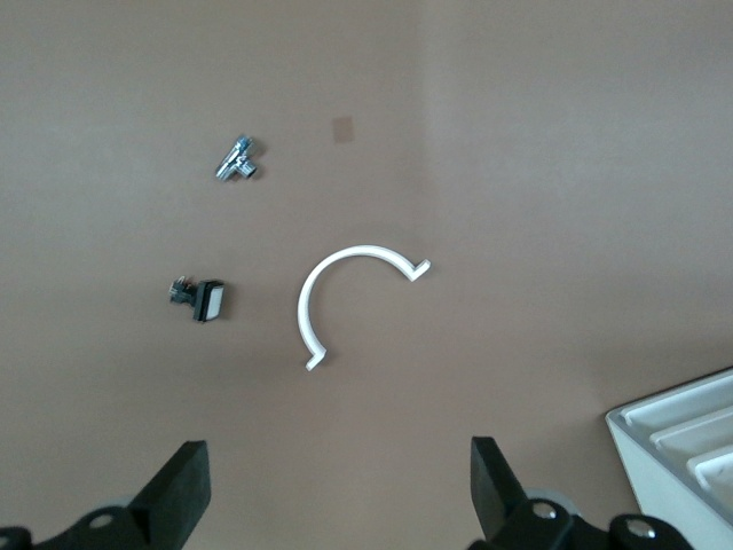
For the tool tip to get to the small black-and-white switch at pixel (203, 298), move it 19.3 cm left, 0.7 cm up and 37.5 cm forward.
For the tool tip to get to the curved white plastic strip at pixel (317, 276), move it 5.6 cm left, 3.1 cm up and 40.0 cm forward.
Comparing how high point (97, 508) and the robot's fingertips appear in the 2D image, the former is lower.
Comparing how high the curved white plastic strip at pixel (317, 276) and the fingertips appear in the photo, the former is higher.
